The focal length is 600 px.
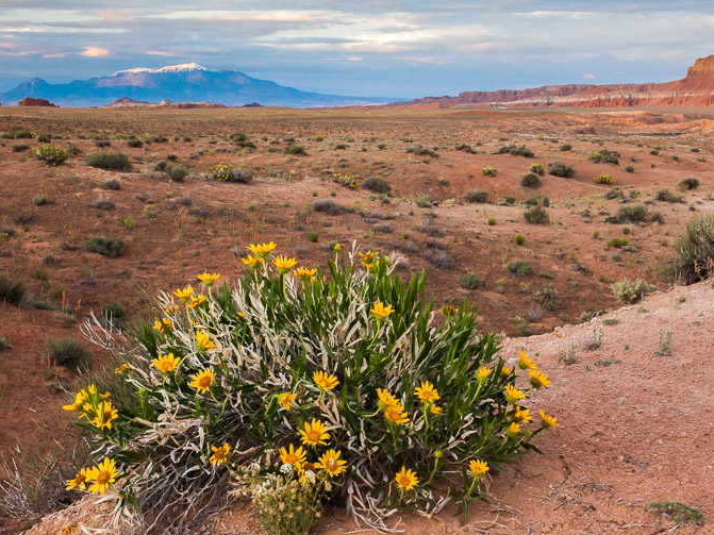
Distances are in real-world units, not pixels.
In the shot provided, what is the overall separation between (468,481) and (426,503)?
0.28 meters

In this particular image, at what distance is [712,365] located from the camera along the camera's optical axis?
5.34 m

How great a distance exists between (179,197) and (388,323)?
13558 millimetres

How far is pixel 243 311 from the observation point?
320 cm

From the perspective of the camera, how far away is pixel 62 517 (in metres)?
3.44

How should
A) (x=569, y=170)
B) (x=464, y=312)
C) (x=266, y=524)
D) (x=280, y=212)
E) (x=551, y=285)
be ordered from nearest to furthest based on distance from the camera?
(x=266, y=524) → (x=464, y=312) → (x=551, y=285) → (x=280, y=212) → (x=569, y=170)

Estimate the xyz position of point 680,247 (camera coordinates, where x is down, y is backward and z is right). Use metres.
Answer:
(-0.39, -11.21, 6.20)

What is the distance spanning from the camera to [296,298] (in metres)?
3.33

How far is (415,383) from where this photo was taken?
2.98m

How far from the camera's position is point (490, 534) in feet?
9.07

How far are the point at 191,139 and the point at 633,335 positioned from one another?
33.2 meters

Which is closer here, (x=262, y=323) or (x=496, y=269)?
(x=262, y=323)

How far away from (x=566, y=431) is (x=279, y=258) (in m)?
2.20

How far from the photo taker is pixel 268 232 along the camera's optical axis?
540 inches

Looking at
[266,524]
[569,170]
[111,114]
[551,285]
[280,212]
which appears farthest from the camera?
[111,114]

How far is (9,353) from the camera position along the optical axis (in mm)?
7952

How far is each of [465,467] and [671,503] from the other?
1035 millimetres

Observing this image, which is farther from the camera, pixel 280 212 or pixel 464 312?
pixel 280 212

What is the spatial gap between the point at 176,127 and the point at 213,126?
3.96 metres

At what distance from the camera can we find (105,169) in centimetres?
1835

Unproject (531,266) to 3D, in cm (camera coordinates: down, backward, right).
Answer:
(-2, -1307, 387)

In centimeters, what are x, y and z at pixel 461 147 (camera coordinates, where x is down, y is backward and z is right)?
(-679, -3379, 592)

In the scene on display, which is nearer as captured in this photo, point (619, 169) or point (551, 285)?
point (551, 285)
